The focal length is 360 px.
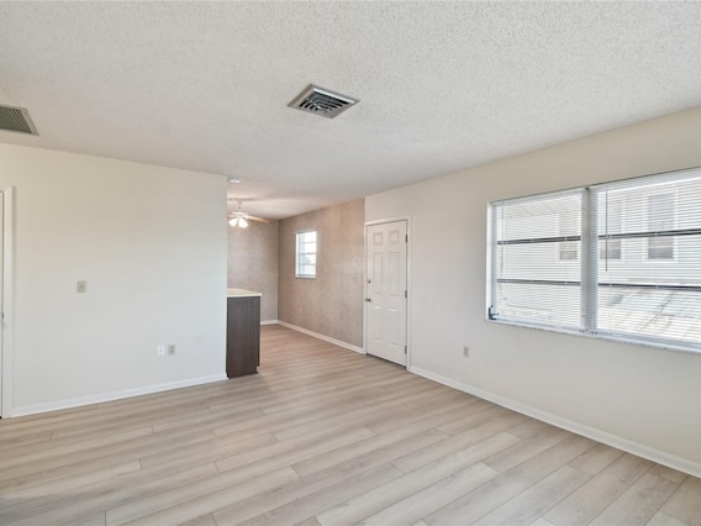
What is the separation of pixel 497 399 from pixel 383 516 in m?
2.14

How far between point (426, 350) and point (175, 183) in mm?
3630

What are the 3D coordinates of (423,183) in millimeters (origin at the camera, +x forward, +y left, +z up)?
(4675, -969, 1044)

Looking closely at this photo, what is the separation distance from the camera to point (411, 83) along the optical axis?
2.16m

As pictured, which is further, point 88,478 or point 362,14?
point 88,478

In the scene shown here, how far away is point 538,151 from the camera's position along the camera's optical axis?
3.37 metres

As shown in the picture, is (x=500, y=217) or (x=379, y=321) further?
(x=379, y=321)

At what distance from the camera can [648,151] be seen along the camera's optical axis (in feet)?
8.70

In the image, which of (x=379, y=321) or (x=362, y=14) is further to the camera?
(x=379, y=321)

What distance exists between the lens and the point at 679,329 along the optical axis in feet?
8.25

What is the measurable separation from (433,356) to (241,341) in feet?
8.07

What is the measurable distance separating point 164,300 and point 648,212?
464cm

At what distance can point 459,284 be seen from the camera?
415 cm

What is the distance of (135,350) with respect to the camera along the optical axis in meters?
3.90

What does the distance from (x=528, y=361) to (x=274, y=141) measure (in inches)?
124

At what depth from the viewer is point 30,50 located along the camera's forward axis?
6.15ft

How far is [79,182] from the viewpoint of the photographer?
365cm

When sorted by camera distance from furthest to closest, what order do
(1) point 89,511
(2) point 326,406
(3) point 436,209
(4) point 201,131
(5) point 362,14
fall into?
(3) point 436,209, (2) point 326,406, (4) point 201,131, (1) point 89,511, (5) point 362,14

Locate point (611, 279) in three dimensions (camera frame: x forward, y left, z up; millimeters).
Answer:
(2891, -2145, -137)

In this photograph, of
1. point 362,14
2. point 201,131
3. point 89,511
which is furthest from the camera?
point 201,131

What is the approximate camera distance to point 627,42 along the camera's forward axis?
5.68 ft

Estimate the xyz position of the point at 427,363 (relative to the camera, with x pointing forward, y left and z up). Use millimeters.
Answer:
(4581, -997, -1292)

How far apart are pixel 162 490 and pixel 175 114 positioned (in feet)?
8.30
